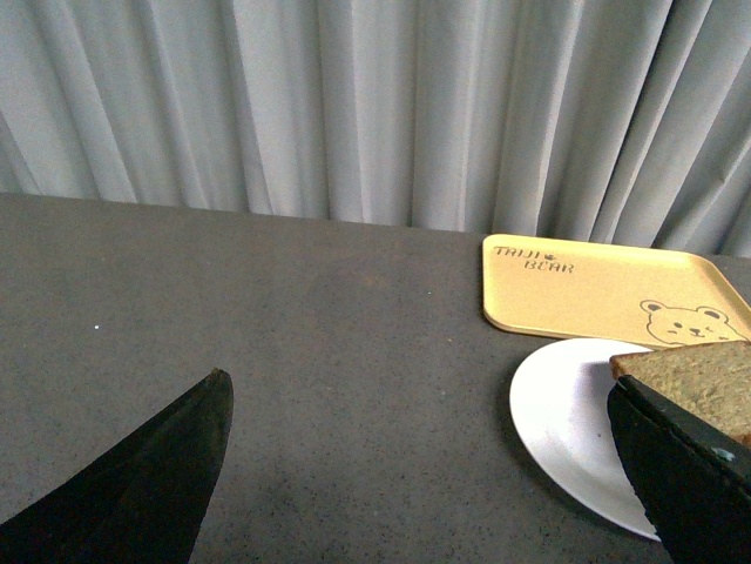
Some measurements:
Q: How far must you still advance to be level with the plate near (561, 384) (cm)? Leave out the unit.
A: 24.5
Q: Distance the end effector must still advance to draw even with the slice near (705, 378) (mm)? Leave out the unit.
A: 197
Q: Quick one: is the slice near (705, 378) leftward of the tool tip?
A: nope
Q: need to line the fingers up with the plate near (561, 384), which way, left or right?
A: right
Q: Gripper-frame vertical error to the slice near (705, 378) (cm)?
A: 17.0 down
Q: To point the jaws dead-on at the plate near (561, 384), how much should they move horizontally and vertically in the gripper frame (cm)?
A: 16.0 right, 21.7 down
